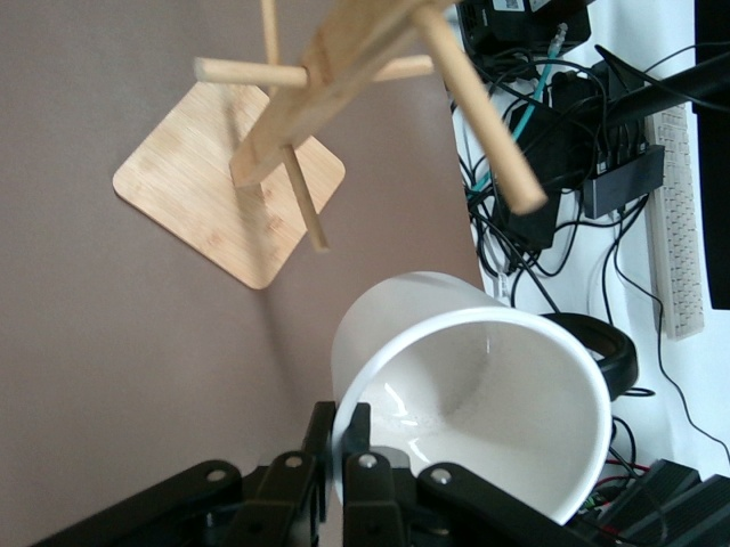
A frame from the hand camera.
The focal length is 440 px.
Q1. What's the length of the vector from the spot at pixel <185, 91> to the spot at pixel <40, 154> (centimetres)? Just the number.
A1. 13.1

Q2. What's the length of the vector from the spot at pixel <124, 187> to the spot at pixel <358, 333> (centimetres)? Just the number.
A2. 30.7

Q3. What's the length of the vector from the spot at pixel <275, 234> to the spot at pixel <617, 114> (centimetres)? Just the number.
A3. 47.1

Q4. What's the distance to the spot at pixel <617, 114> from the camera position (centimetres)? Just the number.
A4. 57.2

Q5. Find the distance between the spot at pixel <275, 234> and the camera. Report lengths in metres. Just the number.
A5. 0.431

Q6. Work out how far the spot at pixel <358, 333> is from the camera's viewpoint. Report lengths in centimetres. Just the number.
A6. 16.6

